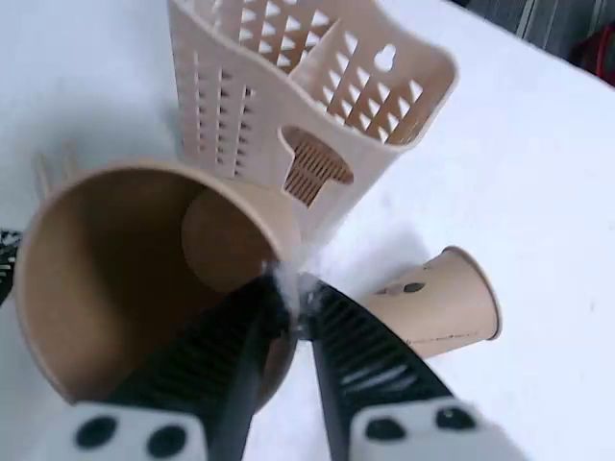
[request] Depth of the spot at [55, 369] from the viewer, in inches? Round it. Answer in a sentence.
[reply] The spot at [55, 369] is at a depth of 5in.
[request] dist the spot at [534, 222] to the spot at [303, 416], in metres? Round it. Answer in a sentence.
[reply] The real-world distance between the spot at [534, 222] and the spot at [303, 416] is approximately 0.27m.
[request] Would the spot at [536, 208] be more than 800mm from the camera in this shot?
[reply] No
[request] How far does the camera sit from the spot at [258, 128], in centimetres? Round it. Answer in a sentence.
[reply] The spot at [258, 128] appears at a camera distance of 24cm.
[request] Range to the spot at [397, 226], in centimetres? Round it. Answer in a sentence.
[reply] The spot at [397, 226] appears at a camera distance of 38cm.
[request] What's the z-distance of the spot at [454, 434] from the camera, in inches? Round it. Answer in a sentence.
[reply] Looking through the camera, the spot at [454, 434] is about 3in away.
